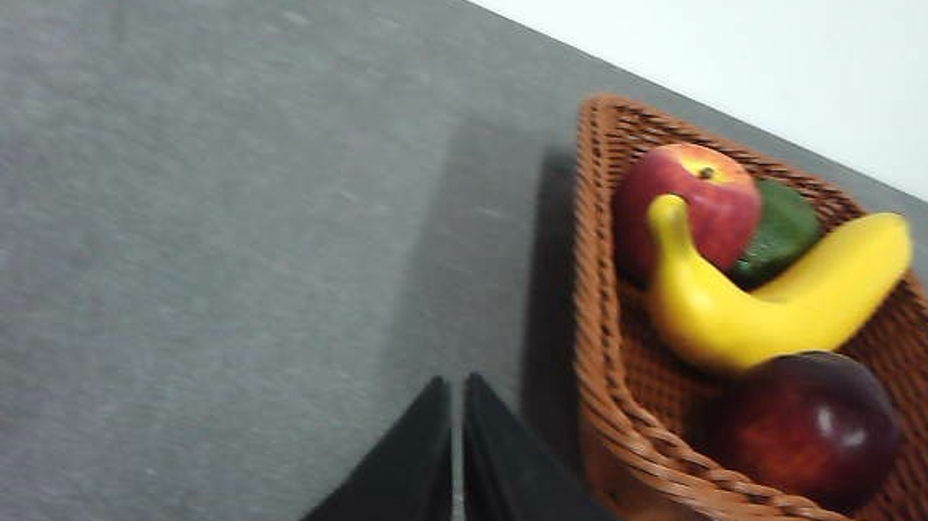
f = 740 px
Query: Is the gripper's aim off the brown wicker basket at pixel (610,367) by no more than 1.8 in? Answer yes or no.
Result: No
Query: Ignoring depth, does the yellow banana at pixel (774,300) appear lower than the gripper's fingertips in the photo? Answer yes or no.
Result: No
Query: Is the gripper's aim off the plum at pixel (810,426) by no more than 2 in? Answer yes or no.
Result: No
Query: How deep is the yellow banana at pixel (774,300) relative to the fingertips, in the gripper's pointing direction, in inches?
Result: 7.8
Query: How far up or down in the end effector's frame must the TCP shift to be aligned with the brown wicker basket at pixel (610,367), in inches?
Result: down 2.2
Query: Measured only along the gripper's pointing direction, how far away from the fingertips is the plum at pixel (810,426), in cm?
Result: 10.9
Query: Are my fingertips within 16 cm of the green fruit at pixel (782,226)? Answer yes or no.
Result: No
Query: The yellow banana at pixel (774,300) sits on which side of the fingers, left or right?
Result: right
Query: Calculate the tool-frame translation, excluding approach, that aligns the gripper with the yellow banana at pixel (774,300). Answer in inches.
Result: right 5.6, down 3.2
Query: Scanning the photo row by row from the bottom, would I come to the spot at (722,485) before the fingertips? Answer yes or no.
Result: Yes
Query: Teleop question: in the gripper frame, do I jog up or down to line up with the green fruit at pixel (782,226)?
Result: down
